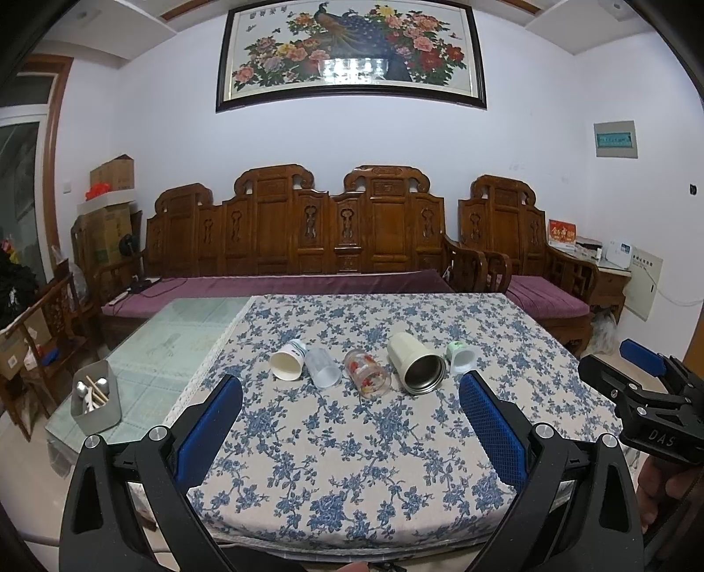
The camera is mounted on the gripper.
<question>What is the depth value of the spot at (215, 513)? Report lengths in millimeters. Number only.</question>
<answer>251</answer>
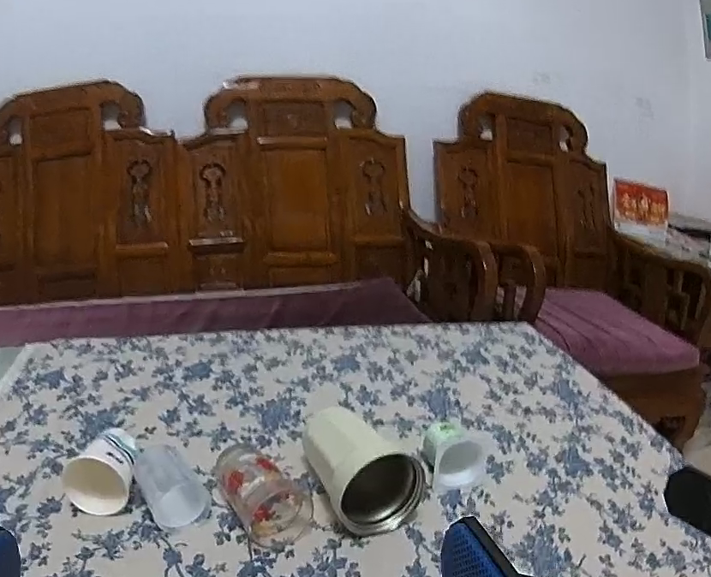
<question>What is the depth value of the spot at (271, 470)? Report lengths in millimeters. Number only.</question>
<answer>460</answer>
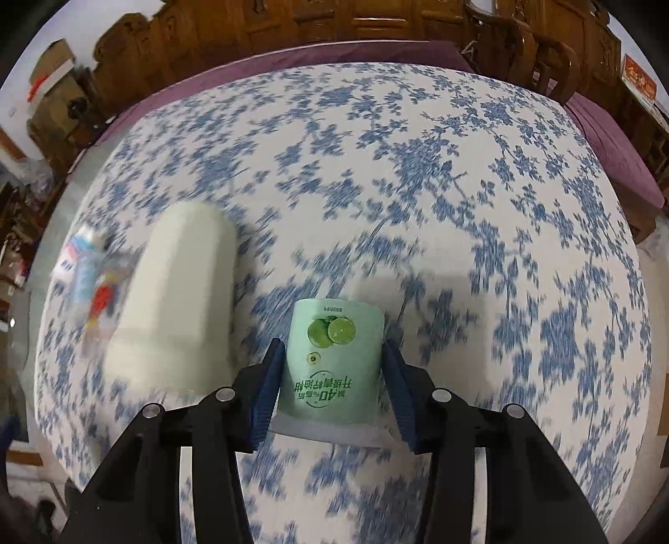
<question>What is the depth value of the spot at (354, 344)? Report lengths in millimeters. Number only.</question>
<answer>103</answer>
